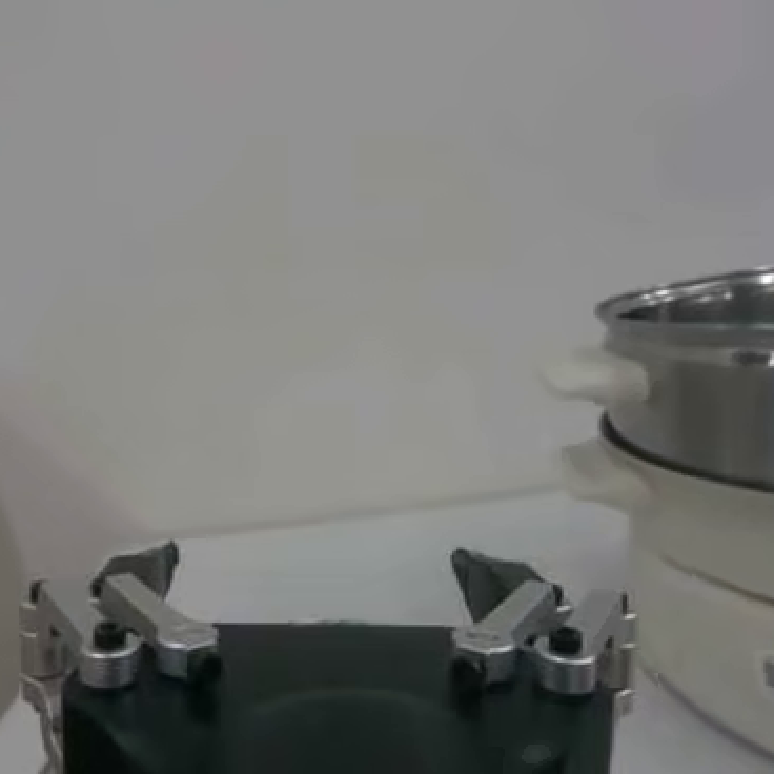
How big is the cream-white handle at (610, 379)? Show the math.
Physical span ~ 5.6 cm
Endpoints: (547, 364), (649, 388)
Apparent span = sqrt((649 - 547)**2 + (388 - 364)**2) = 105 px
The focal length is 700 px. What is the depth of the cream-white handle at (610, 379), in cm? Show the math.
Distance from the camera = focal length * physical span / apparent span = 700 * 5.6 / 105 = 37.3 cm
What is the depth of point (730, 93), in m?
0.647
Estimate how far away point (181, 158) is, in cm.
69.6
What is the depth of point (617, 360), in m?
0.370
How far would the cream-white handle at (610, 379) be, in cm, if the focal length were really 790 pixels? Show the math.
Distance from the camera = focal length * physical span / apparent span = 790 * 5.6 / 105 = 42.1 cm
